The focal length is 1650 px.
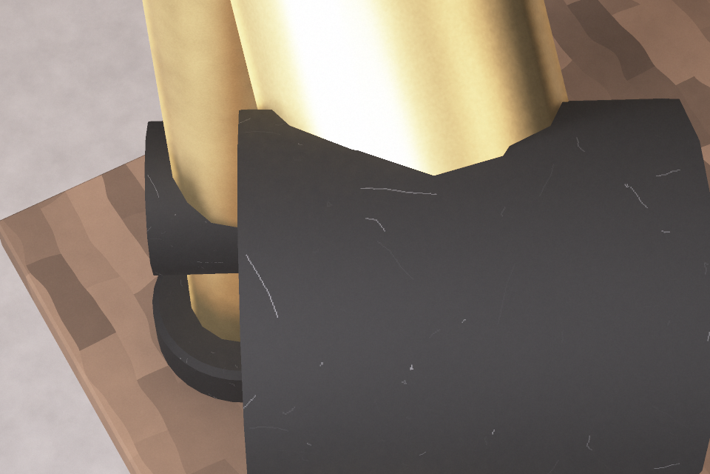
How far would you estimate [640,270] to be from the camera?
30.5 centimetres

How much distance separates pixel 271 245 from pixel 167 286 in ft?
2.17

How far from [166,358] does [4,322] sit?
3.669 feet

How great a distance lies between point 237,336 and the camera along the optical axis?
93.4 cm

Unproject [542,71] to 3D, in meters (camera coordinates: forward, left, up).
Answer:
(0.325, -0.037, 0.033)

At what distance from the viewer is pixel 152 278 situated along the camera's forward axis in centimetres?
100.2

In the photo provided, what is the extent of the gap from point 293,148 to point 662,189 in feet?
0.23

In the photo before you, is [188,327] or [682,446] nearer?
[682,446]

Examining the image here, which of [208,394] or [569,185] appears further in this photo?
[208,394]

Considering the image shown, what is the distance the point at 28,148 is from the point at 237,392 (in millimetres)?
1301

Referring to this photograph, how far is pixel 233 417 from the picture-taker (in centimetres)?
95.2

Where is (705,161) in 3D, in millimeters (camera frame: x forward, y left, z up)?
(1055, -225, 49)

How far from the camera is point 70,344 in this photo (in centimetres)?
97.6

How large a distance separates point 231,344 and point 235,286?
61 mm

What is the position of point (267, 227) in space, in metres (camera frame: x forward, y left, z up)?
(0.304, 0.016, 0.002)

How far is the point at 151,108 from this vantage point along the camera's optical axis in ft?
7.26

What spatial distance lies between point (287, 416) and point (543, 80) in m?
0.08

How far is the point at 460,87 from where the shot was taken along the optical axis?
31.3 cm

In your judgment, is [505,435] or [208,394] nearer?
[505,435]

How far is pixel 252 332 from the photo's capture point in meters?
0.30

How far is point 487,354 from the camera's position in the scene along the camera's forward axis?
11.98 inches
